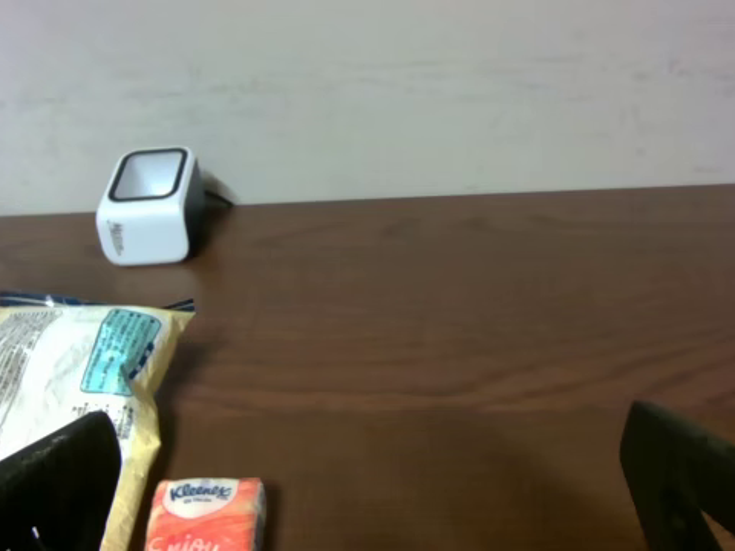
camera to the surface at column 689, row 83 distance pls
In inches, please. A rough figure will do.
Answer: 21 inches
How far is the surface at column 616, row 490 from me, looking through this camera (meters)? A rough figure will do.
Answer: 0.26 meters
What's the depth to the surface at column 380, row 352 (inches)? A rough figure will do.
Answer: 14 inches
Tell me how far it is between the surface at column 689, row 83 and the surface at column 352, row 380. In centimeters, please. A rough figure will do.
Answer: 49 centimeters
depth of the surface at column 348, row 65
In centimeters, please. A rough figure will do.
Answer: 53 centimeters
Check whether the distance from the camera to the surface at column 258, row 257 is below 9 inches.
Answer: no
